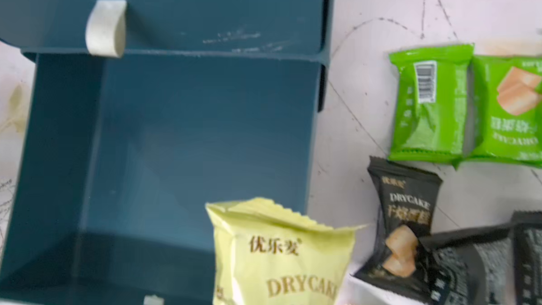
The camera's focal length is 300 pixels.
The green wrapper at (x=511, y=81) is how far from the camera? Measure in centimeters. 19.8 cm
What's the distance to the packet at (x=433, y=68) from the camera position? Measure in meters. 0.204 m
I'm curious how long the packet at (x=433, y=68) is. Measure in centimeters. 7.5 cm
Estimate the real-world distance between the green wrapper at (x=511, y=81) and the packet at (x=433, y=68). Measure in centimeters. 4.9 cm
